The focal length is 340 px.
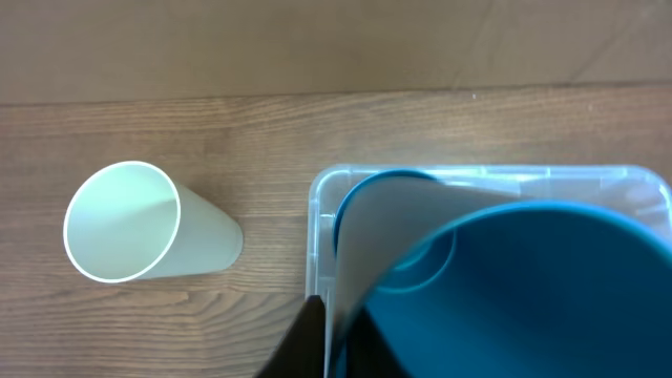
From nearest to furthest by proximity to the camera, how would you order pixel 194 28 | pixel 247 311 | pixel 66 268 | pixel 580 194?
pixel 580 194
pixel 194 28
pixel 247 311
pixel 66 268

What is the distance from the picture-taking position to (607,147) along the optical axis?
0.407 m

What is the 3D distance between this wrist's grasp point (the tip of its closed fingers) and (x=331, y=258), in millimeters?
184

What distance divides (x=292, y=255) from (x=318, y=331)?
33.6 cm

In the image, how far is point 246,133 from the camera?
0.448m

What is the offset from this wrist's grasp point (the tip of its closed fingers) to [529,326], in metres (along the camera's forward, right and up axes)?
(0.021, 0.067, -0.013)

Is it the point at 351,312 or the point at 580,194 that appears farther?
the point at 580,194

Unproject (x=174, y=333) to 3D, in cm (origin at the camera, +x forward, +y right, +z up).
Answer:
(38.8, -18.6, -16.4)

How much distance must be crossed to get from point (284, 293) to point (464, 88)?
0.339 meters

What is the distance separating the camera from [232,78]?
0.417m

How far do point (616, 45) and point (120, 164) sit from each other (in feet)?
1.583

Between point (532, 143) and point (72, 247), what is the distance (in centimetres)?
47.7

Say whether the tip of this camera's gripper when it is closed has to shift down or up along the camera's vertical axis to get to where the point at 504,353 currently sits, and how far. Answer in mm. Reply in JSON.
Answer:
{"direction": "down", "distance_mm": 23}

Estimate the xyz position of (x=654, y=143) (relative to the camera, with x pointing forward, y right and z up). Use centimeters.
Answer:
(40.4, 38.0, 5.6)

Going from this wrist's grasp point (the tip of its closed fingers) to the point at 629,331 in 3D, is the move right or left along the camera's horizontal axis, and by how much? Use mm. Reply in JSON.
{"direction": "right", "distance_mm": 78}

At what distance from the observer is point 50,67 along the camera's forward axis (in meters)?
0.399

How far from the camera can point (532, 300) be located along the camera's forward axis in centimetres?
11.8

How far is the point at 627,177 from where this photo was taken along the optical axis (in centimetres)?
26.1

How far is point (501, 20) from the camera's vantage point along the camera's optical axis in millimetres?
318

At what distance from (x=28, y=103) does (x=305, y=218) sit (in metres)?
0.437

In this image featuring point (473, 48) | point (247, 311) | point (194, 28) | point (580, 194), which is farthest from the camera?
point (247, 311)

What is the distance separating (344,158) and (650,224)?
29.5 centimetres

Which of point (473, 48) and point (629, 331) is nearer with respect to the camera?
point (629, 331)

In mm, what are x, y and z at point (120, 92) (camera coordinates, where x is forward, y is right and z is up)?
(454, -291, 131)

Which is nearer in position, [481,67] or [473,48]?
[473,48]

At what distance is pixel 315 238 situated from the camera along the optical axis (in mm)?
269

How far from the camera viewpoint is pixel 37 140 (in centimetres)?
46.9
